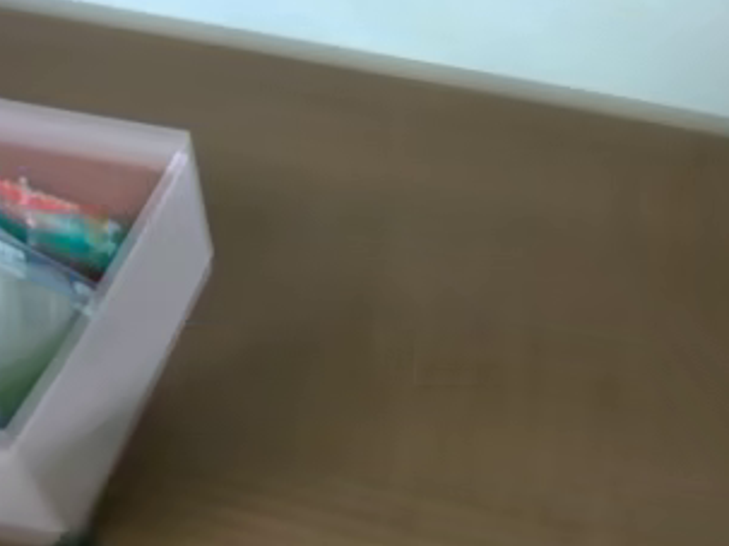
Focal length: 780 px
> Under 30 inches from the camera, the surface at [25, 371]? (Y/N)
Y.
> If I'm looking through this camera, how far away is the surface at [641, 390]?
17.1 inches.
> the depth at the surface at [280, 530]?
15.1 inches.
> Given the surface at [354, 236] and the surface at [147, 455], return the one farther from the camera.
The surface at [354, 236].
